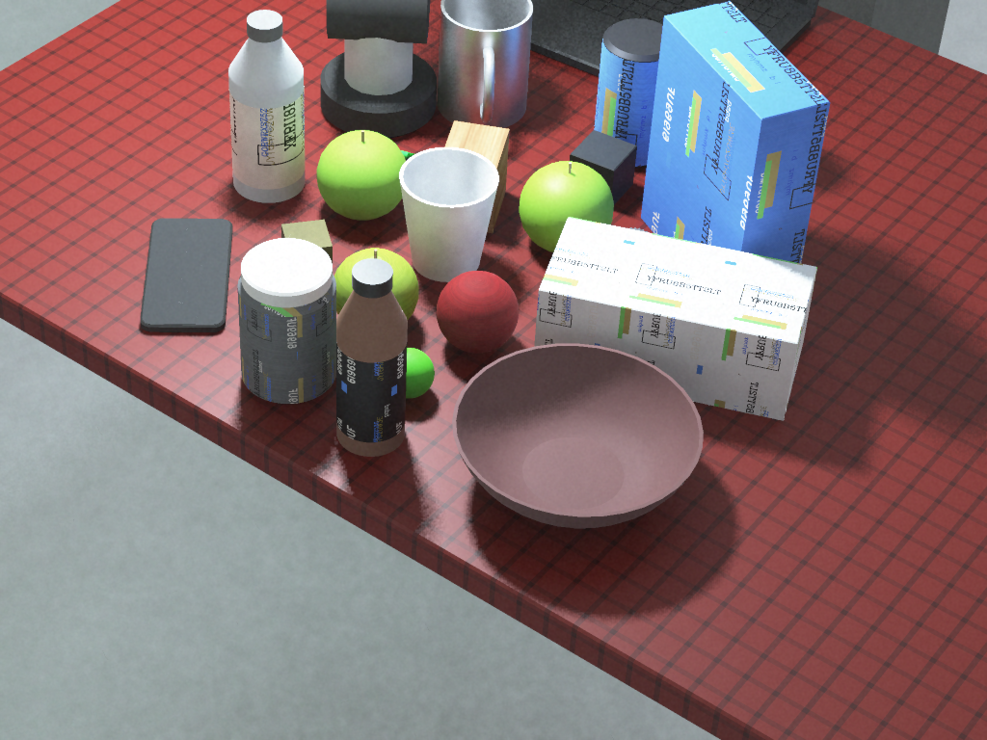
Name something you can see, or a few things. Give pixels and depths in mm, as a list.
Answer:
- bowl (577, 434): 1698 mm
- block (608, 160): 1900 mm

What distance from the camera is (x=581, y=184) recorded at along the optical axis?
182.6cm

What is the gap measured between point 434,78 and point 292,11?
0.213 metres

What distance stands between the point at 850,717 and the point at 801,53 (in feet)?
2.706

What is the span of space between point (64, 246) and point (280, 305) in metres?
0.295

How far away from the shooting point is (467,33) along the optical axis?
1.933 meters

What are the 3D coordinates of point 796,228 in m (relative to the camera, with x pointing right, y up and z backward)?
(0.247, 0.115, -1.770)

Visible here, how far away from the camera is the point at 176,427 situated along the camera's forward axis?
117.18 inches

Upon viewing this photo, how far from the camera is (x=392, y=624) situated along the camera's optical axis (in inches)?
107.45

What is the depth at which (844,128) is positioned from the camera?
202.8 centimetres

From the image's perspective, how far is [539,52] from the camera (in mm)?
2094

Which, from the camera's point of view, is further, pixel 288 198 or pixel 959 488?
pixel 288 198

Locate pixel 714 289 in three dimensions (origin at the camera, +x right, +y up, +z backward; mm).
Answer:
(174, 63, -1715)

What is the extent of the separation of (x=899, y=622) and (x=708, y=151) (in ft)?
1.392

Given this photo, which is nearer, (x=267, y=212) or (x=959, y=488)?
(x=959, y=488)

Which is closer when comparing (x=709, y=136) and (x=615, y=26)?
(x=709, y=136)

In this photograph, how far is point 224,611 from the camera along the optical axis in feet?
8.967

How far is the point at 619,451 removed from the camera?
66.36 inches
